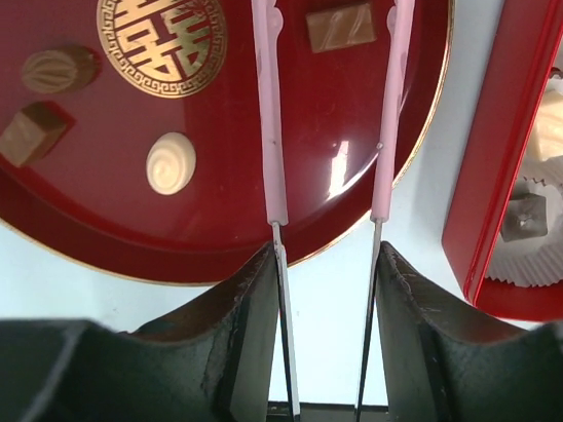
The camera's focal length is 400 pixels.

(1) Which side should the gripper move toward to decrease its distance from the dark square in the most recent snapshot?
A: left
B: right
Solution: B
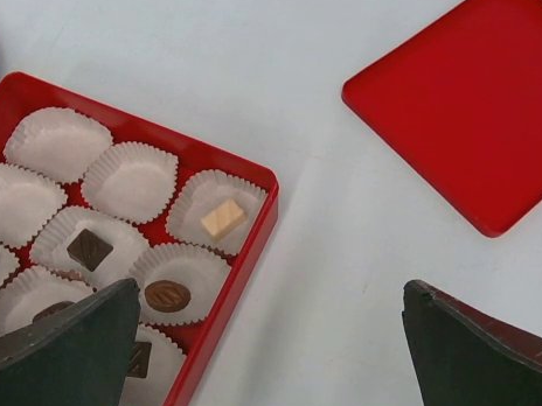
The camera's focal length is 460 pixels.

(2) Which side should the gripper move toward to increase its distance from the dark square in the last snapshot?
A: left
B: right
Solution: B
